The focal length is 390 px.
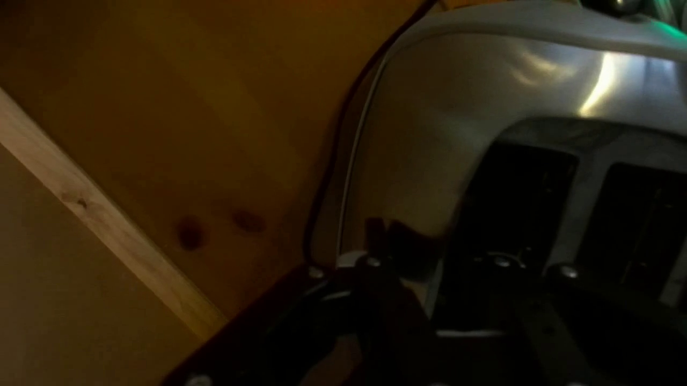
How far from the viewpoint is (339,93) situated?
1.004ft

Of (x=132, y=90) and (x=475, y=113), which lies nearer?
(x=475, y=113)

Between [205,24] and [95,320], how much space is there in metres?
0.219

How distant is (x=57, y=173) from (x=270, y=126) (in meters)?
0.164

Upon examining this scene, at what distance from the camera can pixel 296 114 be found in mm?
311

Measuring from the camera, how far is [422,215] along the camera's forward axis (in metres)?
0.155

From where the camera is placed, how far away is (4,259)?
22.9 cm

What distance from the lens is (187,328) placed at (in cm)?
31.6

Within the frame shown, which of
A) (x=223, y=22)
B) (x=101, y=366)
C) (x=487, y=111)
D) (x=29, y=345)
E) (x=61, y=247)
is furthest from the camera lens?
(x=223, y=22)

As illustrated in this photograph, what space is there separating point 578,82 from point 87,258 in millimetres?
308

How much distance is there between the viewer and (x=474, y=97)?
14.6cm

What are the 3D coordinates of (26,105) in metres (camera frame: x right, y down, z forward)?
(-0.251, -0.071, 0.309)

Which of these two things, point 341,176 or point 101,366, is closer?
point 101,366

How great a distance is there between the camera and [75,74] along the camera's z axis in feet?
0.994

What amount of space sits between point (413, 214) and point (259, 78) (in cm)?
19.9

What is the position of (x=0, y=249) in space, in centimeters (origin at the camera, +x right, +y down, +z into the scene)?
(-20.3, 3.2, 23.1)

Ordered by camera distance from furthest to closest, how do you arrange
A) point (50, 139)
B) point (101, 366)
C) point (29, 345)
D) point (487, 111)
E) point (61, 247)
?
point (50, 139) → point (61, 247) → point (101, 366) → point (29, 345) → point (487, 111)

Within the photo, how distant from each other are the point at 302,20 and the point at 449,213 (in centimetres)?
20.9

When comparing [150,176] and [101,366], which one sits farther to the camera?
[150,176]

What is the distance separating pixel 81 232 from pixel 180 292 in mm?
90

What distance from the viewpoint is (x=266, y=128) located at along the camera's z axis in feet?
1.030

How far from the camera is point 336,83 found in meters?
0.304

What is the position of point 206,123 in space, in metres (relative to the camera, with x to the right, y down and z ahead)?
(-0.111, -0.057, 0.313)
